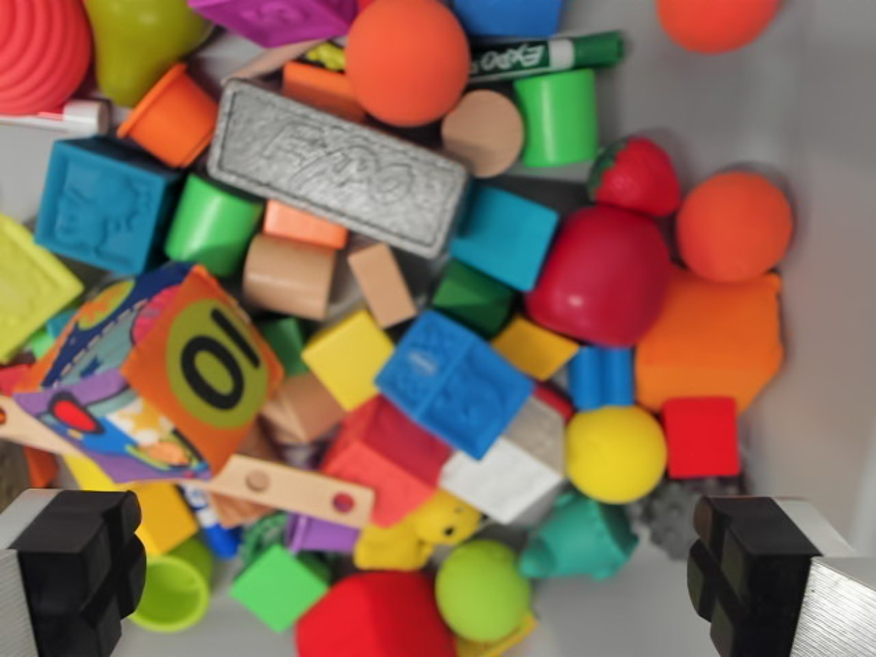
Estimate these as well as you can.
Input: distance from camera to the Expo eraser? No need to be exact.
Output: 35 cm.
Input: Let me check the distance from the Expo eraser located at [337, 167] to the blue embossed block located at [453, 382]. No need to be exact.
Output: 12 cm.
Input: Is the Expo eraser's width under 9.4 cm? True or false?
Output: True.
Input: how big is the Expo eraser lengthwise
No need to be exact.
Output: 13 cm.
